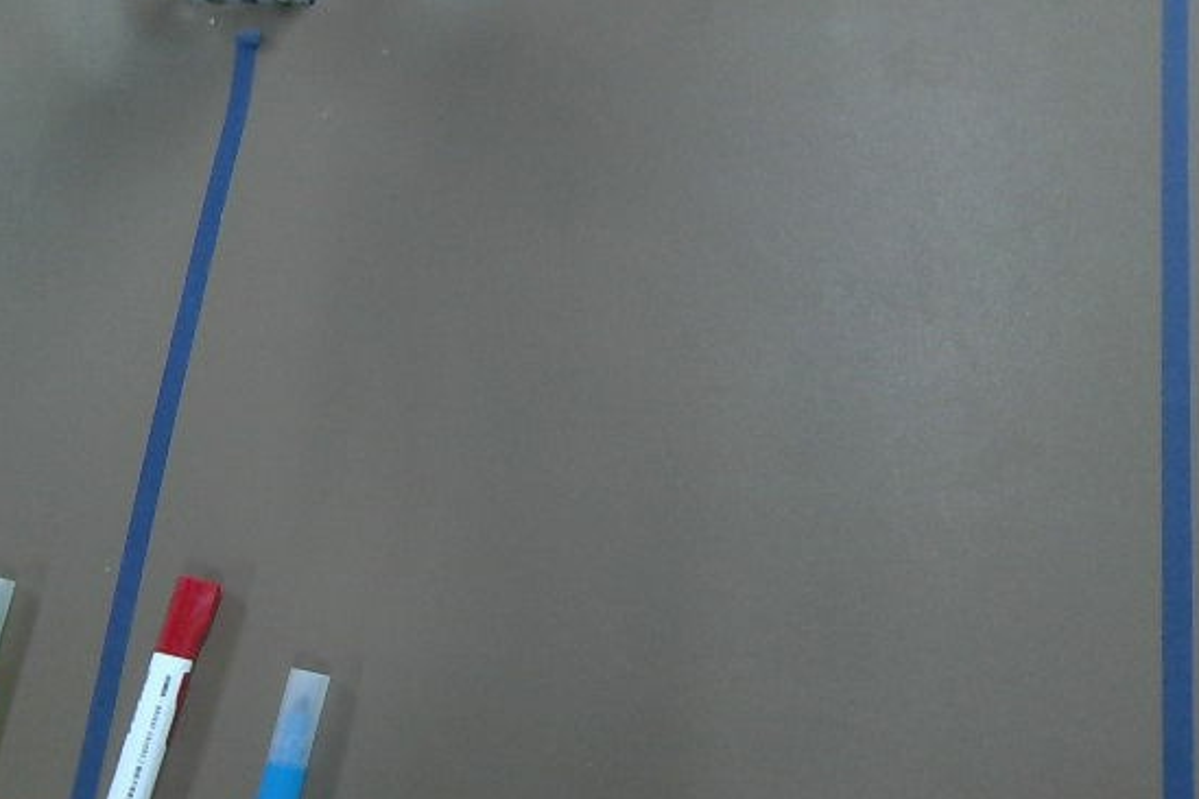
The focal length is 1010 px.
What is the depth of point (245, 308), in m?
0.435
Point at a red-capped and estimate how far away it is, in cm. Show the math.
Position in the image: (193, 607)
Endpoints: (178, 655), (201, 580)
Span in pixels = sqrt((201 - 178)^2 + (655 - 580)^2) = 78 px
Actual span: about 3.0 cm
Distance from the camera = focal length * actual span / span in pixels = 1010 * 3.0 / 78 = 38.8 cm
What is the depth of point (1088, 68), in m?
0.415
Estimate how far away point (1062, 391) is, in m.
0.384
